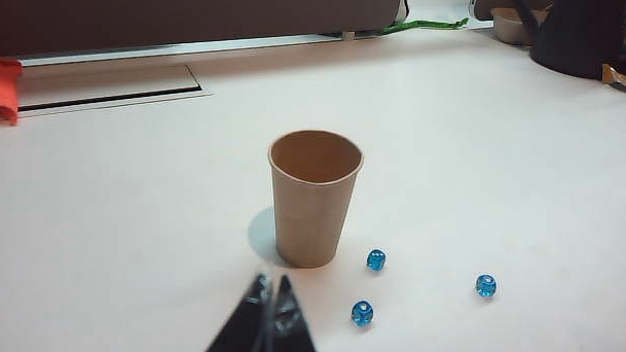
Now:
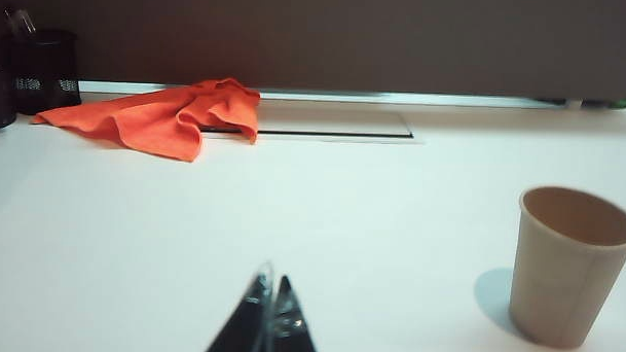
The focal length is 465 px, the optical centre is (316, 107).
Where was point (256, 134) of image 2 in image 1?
[17, 112]
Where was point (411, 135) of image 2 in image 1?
[199, 87]
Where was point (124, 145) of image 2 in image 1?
out of view
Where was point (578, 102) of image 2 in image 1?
[351, 33]
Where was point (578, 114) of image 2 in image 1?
[351, 45]
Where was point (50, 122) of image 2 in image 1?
out of view
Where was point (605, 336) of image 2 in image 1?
[353, 245]
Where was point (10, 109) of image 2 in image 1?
out of view
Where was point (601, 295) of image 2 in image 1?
[338, 218]
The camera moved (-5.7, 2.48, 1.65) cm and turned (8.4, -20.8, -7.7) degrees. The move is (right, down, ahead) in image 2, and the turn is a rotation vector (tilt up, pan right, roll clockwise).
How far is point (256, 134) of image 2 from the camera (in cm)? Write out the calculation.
Match in image 1: (17, 112)
Lens distortion: small
Corrected for the turn = (17, 112) rotated by (-8.4, 20.8, 7.7) degrees = (214, 151)
Disparity in x = 214 - 256 = -42 px
Pixels from centre = 214 - 316 = -102 px
Depth = (focal length * move right - pixels from centre * move ahead) / disparity = (465 * (-5.7) - (-102) * 1.65) / (-42) = (-2650.5 - (-168.3)) / (-42) = -2482.2 / (-42) = 59.1 cm
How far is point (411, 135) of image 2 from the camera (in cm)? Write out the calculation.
Match in image 1: (199, 87)
Lens distortion: small
Corrected for the turn = (199, 87) rotated by (-8.4, 20.8, 7.7) degrees = (369, 152)
Disparity in x = 369 - 411 = -42 px
Pixels from centre = 369 - 316 = 53 px
Depth = (focal length * move right - pixels from centre * move ahead) / disparity = (465 * (-5.7) - 53 * 1.65) / (-42) = (-2650.5 - 87.45) / (-42) = -2737.95 / (-42) = 65.2 cm
